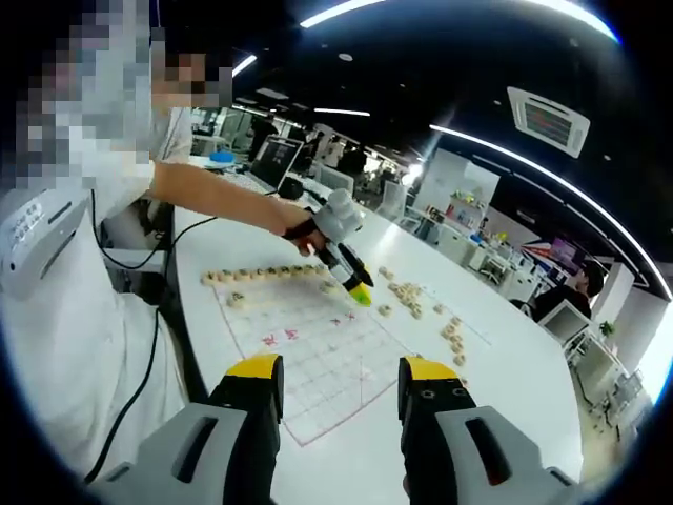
depth check: the spot at x=224, y=197 vs the spot at x=354, y=427, which is farther The spot at x=224, y=197.
The spot at x=404, y=314 is how far from the camera (inches)? 18.0 inches.
The spot at x=206, y=382: more than 2.9 inches from the lens or not? True or false? True.
What's the camera's distance to the spot at x=411, y=148 (inches)? 179.3 inches.
